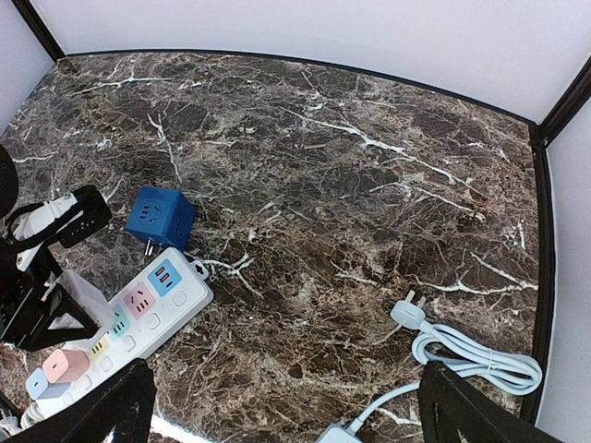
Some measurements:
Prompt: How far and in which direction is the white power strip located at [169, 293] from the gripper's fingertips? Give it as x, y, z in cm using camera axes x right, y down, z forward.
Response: (-13.2, 2.8, 24.0)

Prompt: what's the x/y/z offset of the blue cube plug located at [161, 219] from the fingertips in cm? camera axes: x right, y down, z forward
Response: (-14.2, -5.5, 24.5)

